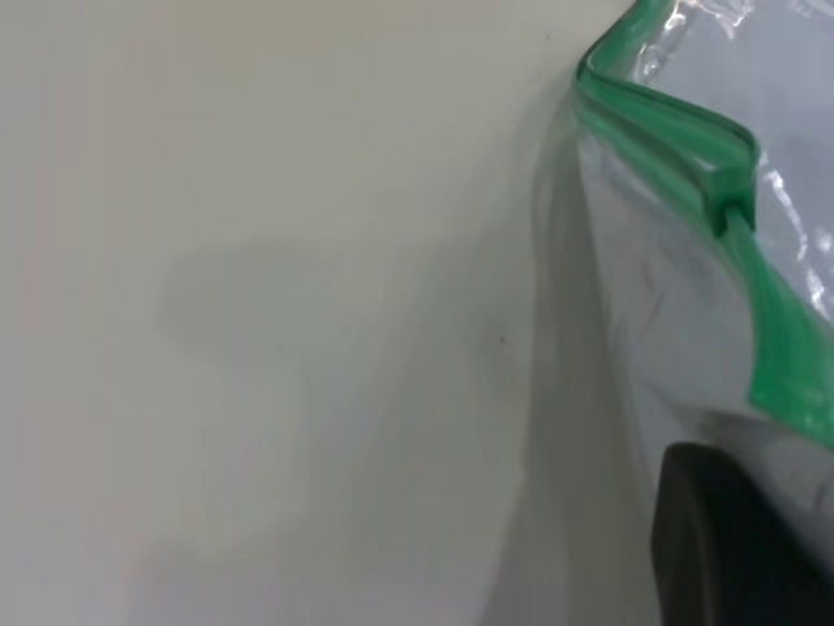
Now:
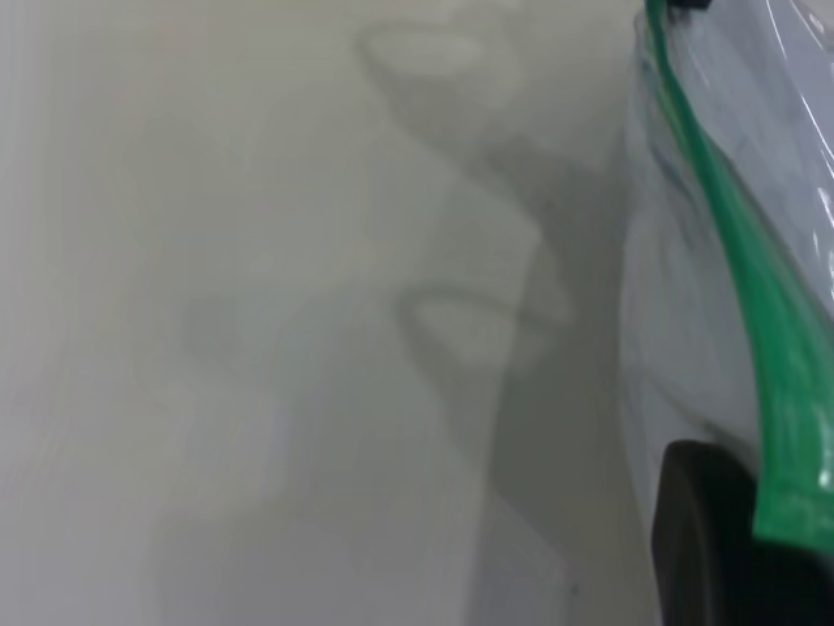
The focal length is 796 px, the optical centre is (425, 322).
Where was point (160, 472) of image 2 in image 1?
[62, 234]
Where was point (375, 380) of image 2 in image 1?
[307, 162]
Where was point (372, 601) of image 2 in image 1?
[285, 368]
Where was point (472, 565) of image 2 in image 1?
[397, 340]
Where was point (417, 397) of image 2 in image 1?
[352, 181]
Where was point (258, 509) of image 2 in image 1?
[167, 275]
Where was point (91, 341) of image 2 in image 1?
out of view
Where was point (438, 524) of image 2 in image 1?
[364, 301]
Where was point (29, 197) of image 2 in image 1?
out of view
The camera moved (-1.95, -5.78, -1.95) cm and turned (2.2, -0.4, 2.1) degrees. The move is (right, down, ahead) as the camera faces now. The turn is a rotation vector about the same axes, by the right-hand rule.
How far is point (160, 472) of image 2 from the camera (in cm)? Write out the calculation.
In image 1: (62, 234)
Lens distortion: small
With the camera's turn undone = (62, 234) rotated by (-2.2, 0.4, -2.1) degrees = (67, 278)
Parallax in y = 278 - 472 = -194 px
Pixels from centre = 278 - 322 = -44 px
Depth = (focal length * move down - pixels from centre * move ahead) / parallax = (796 * (-5.78) - (-44) * (-1.95)) / (-194) = (-4600.88 - 85.8) / (-194) = -4686.68 / (-194) = 24.2 cm
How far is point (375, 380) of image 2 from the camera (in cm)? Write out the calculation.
In image 1: (307, 162)
Lens distortion: small
With the camera's turn undone = (307, 162) rotated by (-2.2, 0.4, -2.1) degrees = (308, 198)
Parallax in y = 198 - 380 = -182 px
Pixels from centre = 198 - 322 = -124 px
Depth = (focal length * move down - pixels from centre * move ahead) / parallax = (796 * (-5.78) - (-124) * (-1.95)) / (-182) = (-4600.88 - 241.8) / (-182) = -4842.68 / (-182) = 26.6 cm
